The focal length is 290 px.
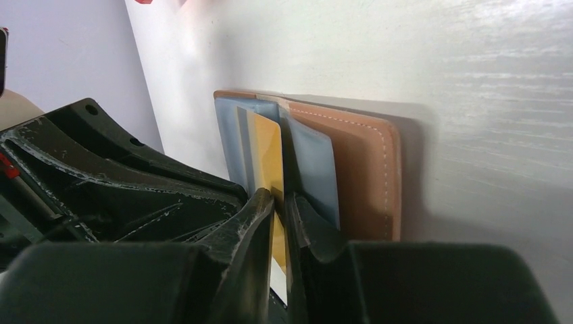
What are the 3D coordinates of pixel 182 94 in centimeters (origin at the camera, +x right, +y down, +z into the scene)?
(-11.7, -7.6, 33.5)

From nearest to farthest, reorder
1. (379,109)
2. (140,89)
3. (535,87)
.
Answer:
1. (535,87)
2. (379,109)
3. (140,89)

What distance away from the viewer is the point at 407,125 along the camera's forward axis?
3.43 inches

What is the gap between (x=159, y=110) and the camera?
0.535m

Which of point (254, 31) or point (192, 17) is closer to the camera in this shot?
point (254, 31)

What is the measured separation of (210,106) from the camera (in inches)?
9.95

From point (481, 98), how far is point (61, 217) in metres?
0.192

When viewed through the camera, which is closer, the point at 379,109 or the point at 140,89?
the point at 379,109

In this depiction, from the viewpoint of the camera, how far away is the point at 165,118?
505mm

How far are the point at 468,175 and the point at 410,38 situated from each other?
0.130ft

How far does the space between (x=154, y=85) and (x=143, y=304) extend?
0.555 metres

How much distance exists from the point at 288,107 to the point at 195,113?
0.645 ft

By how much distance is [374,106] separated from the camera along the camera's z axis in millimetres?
96

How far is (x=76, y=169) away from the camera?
0.487 ft

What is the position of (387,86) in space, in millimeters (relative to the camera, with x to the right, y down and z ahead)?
(32, -23, 90)

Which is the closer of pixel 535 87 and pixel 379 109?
pixel 535 87

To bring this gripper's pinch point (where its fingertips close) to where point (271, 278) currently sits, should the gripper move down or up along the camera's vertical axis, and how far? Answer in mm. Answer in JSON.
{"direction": "down", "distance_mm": 76}

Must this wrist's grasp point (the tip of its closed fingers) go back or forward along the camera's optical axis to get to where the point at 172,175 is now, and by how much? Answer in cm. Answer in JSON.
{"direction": "forward", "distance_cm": 3.2}

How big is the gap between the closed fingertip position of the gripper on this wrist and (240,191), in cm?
4.4

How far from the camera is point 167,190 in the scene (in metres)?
0.165

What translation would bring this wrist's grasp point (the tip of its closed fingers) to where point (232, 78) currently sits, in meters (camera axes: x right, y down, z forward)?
(-0.032, -0.073, 0.045)

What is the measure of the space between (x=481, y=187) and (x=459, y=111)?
0.065 feet

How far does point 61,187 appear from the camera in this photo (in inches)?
5.89

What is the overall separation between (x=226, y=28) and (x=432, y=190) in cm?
15.6

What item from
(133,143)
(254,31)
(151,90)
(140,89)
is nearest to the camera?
(254,31)

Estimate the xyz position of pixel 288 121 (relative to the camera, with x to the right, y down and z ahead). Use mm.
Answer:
(2, -19, 139)

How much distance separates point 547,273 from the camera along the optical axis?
0.215 feet
